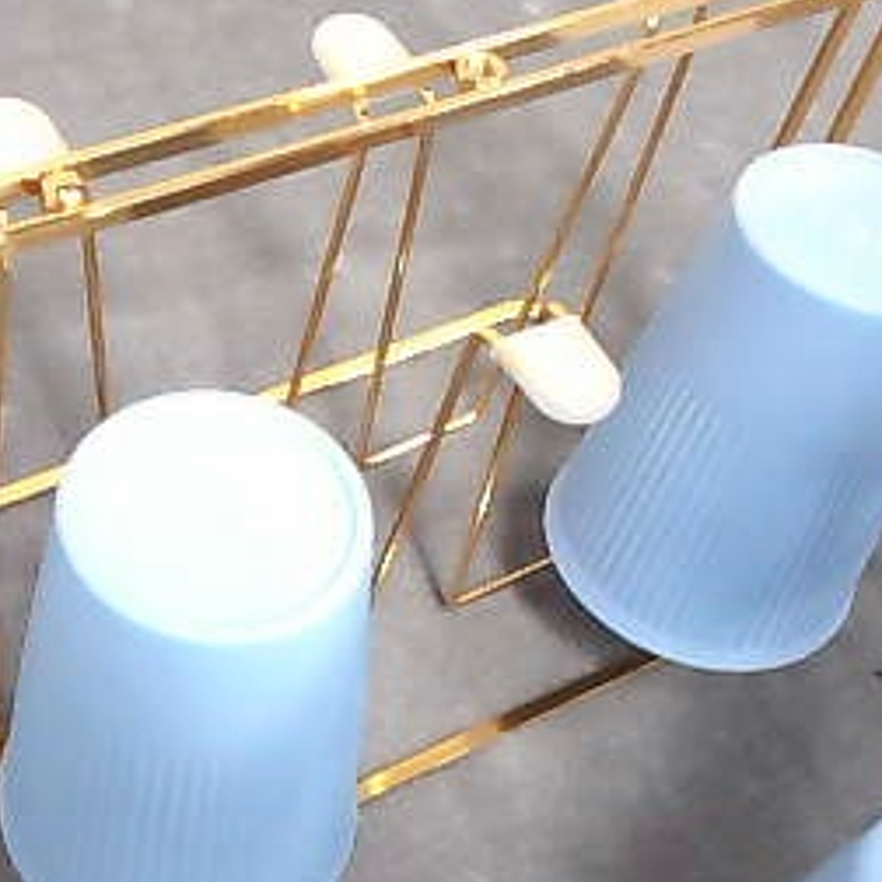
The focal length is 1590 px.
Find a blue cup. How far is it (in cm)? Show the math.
Location: (722, 505)
Opposite edges: (655, 653), (871, 151)
Span in the image = sqrt((871 - 655)^2 + (653 - 151)^2) = 546 px
Physical span: about 12.8 cm
Distance = focal length * physical span / span in the image = 1590 * 12.8 / 546 = 37.3 cm
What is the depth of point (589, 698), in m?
0.451
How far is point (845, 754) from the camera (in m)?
0.452
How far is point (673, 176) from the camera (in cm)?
56.8
